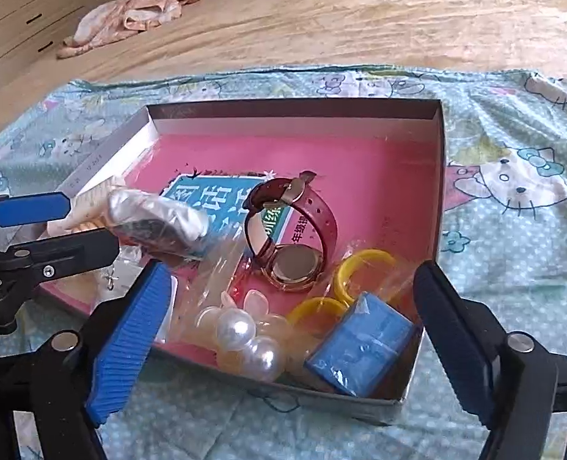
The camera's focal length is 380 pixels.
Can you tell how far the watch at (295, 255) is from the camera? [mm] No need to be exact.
225
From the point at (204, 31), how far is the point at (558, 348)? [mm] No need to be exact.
762
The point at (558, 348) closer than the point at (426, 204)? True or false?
True.
